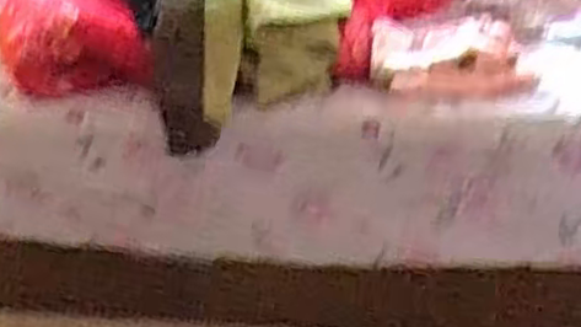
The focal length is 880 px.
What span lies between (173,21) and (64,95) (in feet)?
0.783

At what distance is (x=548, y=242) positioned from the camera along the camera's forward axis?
4.949 feet

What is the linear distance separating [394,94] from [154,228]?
1.659 feet

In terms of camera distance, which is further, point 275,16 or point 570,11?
point 570,11

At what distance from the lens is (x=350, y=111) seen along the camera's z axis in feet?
4.940

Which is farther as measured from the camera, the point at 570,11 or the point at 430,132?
the point at 570,11

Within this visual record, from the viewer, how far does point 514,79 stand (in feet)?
4.905

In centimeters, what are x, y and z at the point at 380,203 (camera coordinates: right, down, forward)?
(15.6, 6.9, 154.3)

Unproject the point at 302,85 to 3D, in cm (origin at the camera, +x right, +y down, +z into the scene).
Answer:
(2.1, -13.7, 152.8)

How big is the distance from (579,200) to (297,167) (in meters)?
0.472

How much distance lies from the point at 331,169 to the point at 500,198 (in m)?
0.290

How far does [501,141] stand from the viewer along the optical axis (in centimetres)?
147.8

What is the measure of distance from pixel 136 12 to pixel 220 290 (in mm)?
578

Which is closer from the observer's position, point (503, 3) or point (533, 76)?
point (533, 76)

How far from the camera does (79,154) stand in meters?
1.590

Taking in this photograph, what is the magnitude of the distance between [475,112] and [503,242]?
22.8cm

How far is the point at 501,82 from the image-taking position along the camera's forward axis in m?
1.493

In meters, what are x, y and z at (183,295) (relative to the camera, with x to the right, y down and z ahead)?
(-0.222, 0.273, 1.827)

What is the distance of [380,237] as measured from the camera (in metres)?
1.557

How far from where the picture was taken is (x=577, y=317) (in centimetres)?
152.8

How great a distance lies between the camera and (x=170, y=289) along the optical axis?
182.8 centimetres
